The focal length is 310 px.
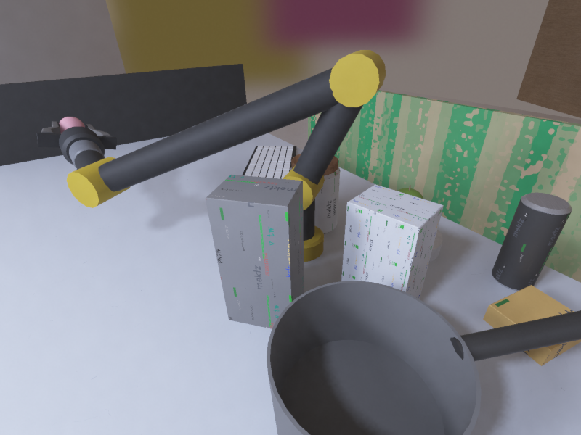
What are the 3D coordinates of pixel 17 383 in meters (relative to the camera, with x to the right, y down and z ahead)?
(-0.304, 0.186, 0.347)

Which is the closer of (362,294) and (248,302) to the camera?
(362,294)

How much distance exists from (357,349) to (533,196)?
0.30 metres

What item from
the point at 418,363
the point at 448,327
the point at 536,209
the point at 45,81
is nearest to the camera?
the point at 448,327

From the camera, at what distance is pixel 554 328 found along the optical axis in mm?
262

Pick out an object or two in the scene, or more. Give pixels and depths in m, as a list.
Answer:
- can (530, 239): 0.400 m
- box (389, 238): 0.345 m

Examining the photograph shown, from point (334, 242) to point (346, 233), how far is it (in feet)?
0.56

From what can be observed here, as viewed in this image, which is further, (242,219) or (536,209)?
(536,209)

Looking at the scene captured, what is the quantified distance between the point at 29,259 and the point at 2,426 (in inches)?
12.52

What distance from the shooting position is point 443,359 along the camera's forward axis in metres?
0.29

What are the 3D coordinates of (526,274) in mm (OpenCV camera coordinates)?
(321, 77, 423)

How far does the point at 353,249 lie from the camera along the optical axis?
39.1 centimetres

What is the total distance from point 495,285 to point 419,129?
25.84 inches

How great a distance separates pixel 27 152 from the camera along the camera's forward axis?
0.96 meters

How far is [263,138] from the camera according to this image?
3.637 ft

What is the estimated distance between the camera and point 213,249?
1.803ft

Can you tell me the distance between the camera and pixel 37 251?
56.2 centimetres

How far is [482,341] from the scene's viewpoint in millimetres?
265
